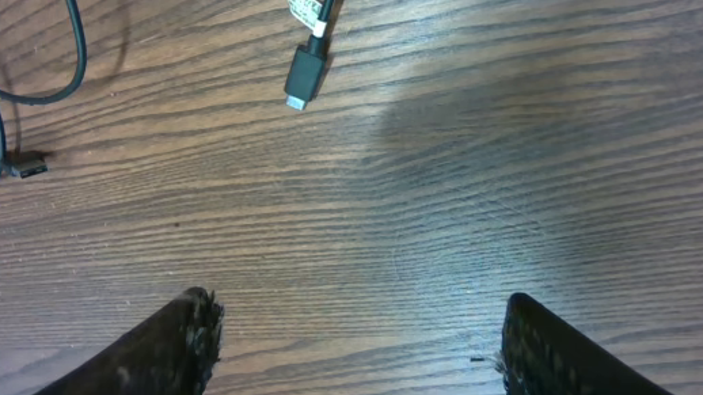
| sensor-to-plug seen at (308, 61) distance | 173 mm. |
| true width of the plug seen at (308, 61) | 14 mm. |
